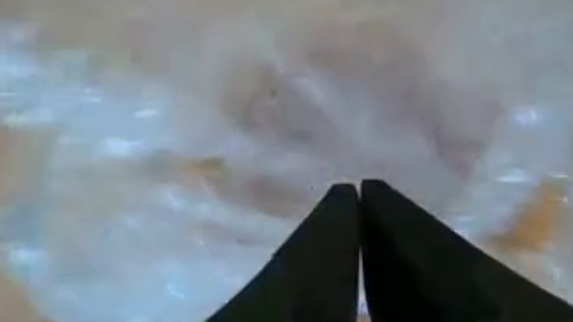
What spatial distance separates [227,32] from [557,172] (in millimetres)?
144

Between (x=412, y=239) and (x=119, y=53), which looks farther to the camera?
(x=119, y=53)

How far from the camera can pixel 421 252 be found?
76mm

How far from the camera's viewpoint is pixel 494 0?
22.2cm

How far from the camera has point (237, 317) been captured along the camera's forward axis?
0.200 feet

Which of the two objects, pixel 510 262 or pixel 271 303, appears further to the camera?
pixel 510 262

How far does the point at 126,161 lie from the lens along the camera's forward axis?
0.237 metres

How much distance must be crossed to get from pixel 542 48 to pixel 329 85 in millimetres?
86

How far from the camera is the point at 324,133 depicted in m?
0.231

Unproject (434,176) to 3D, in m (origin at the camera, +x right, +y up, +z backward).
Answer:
(0.059, -0.006, -0.229)

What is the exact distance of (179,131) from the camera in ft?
0.769

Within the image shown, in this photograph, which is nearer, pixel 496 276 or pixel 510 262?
pixel 496 276

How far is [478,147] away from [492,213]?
0.027 m

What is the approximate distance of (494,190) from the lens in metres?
0.228

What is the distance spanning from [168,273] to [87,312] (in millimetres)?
37

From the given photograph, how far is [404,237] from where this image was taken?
8.1 centimetres

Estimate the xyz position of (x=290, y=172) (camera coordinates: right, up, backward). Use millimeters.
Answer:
(2, -4, -233)

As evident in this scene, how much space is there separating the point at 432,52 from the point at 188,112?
3.98 inches

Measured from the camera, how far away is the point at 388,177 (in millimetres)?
230

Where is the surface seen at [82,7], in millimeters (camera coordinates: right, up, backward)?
(-83, 63, -233)
